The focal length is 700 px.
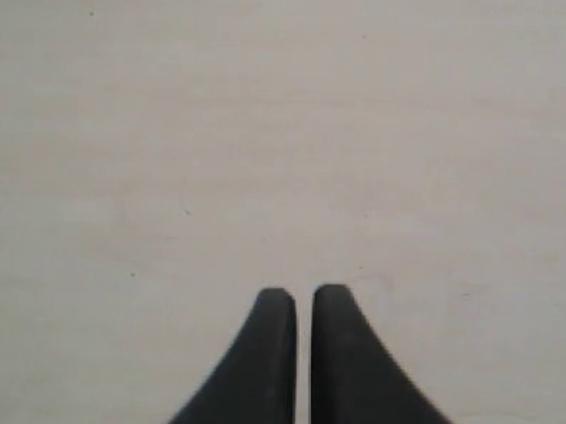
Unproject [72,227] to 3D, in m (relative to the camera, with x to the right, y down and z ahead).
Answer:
(-0.113, 0.008, 0.386)

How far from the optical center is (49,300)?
0.348m

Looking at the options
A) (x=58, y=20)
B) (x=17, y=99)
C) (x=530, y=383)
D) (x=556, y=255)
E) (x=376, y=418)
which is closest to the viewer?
(x=376, y=418)

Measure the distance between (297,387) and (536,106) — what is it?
391mm

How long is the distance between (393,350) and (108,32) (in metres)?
0.364

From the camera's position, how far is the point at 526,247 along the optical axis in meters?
0.354

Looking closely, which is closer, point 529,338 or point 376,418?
point 376,418

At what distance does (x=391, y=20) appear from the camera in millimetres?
541

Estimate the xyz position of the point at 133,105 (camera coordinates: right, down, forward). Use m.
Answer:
(-0.100, -0.072, 0.472)

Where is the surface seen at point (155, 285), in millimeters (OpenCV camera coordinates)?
(-62, 35, 351)

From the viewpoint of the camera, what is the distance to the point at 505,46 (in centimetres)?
50.1

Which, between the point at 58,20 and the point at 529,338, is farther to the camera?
the point at 58,20

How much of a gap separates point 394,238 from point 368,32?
22.4 centimetres

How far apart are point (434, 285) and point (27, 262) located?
204 millimetres

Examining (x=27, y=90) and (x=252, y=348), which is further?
(x=27, y=90)

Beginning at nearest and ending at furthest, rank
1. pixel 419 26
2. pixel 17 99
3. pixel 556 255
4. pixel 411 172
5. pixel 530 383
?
pixel 530 383 → pixel 556 255 → pixel 411 172 → pixel 17 99 → pixel 419 26

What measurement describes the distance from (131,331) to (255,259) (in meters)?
0.069

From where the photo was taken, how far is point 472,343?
1.030 feet

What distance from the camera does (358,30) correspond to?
532 millimetres

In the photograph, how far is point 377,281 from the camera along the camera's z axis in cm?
34.3

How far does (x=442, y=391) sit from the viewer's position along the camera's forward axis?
29.7 cm

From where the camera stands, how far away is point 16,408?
1.003 ft

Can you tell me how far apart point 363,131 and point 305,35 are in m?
0.133
